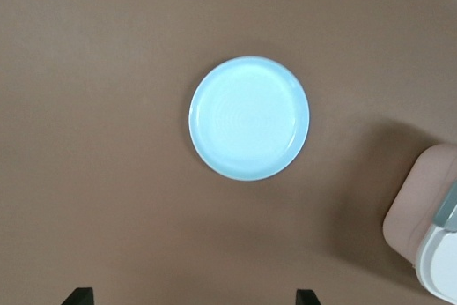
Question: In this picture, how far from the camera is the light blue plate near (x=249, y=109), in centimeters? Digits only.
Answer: 53.0

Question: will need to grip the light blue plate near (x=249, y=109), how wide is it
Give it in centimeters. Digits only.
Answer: 18.7

